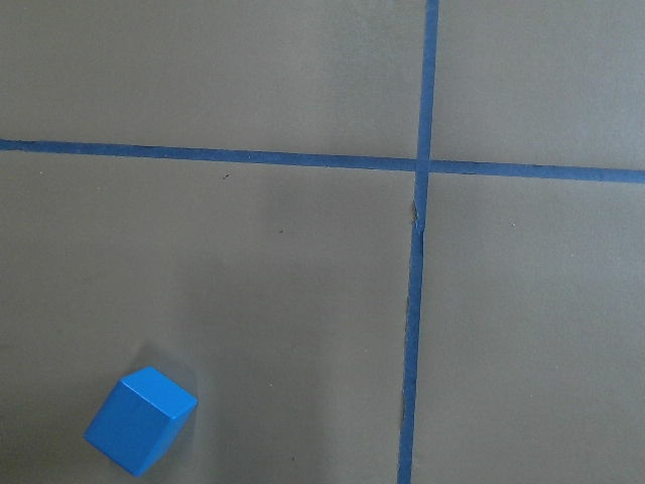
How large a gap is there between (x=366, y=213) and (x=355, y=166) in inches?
1.53

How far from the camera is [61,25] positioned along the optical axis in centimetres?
40.6

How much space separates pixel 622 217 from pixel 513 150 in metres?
0.10

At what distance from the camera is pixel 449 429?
357 mm

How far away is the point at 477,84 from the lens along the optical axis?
0.38 meters

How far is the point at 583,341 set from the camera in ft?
1.16

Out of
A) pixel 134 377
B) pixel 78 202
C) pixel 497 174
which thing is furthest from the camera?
pixel 78 202

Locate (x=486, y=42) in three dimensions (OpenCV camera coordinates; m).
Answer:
(0.131, -0.160, 0.376)

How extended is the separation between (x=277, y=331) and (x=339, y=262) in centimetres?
7.4

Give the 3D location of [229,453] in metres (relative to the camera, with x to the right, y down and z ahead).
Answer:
(-0.075, 0.168, 0.368)

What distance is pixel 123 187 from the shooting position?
0.39 meters

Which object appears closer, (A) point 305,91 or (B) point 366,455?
(B) point 366,455

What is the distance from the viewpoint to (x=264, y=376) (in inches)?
14.58

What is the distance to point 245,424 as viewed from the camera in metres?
0.37

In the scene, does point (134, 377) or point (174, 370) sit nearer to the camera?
point (134, 377)

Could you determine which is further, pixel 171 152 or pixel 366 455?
pixel 171 152

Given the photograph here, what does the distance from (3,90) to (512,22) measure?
0.44m

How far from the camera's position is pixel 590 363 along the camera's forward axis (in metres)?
0.35

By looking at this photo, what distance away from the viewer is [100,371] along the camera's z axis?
1.248ft

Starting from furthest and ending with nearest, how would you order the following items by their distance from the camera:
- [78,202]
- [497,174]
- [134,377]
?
[78,202], [497,174], [134,377]

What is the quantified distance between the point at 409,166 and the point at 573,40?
0.542 feet

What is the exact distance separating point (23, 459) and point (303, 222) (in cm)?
30.1

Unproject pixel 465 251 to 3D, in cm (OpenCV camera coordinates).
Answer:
(11.1, 0.9, 36.6)
